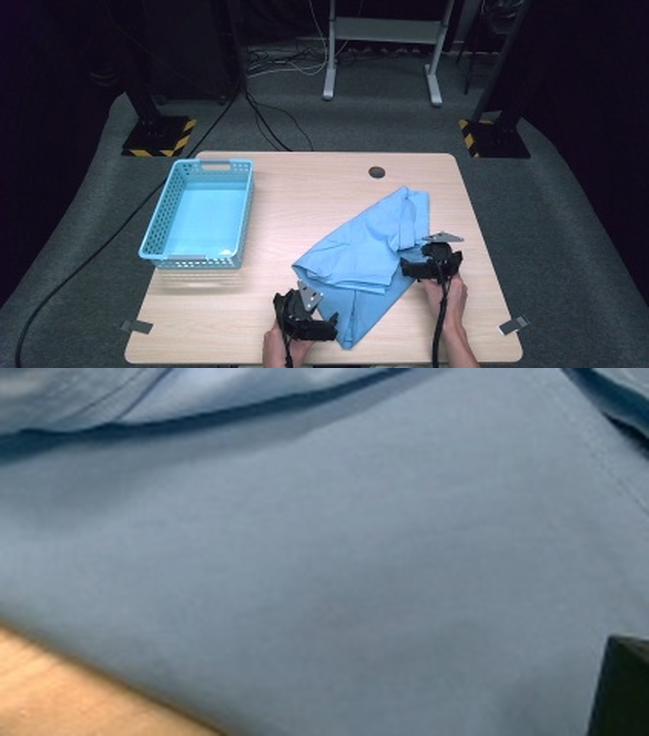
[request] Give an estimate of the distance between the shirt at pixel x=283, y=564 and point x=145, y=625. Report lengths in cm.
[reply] Best guess: 2.4 cm.
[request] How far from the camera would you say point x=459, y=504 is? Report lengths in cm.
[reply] 12.0 cm.
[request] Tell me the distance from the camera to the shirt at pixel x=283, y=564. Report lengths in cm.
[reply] 10.6 cm, roughly.
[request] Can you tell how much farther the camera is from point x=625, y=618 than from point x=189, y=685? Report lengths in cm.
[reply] Close to 2.0 cm.
